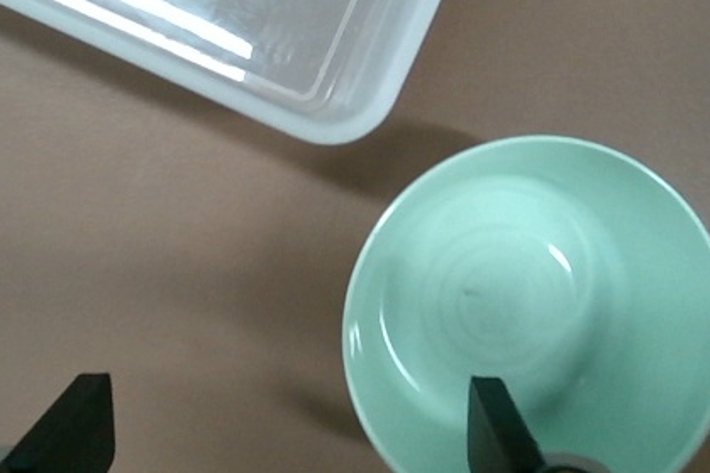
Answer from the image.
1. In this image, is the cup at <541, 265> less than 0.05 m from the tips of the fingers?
No
